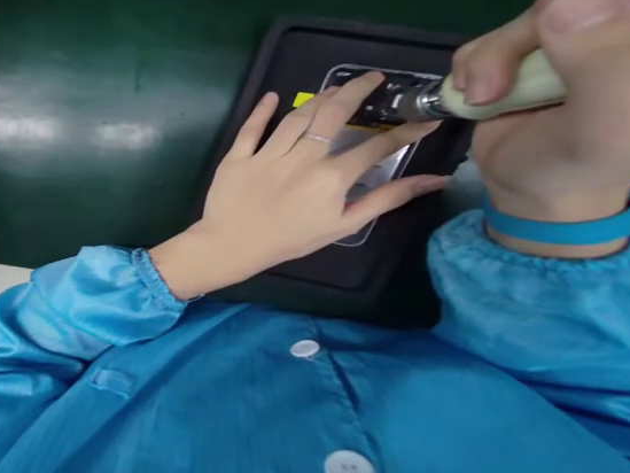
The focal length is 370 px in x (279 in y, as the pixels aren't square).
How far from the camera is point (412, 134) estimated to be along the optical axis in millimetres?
308

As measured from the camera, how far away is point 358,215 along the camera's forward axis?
289mm

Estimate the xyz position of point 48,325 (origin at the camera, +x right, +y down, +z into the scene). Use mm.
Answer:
(-183, 97, 241)

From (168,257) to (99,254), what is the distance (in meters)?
0.06

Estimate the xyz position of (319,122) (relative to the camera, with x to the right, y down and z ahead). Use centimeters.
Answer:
(0.4, -9.4, 26.5)

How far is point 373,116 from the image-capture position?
1.013 ft

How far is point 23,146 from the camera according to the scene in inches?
9.52

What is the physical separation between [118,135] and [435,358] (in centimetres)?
28.9

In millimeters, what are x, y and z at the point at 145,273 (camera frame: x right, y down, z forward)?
(-107, 38, 253)

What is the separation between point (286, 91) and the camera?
0.29 meters

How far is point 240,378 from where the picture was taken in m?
0.26

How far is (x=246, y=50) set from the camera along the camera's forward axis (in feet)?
0.91

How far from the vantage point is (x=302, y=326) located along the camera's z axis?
34.7cm

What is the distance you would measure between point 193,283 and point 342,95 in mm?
183

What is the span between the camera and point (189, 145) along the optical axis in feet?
0.94
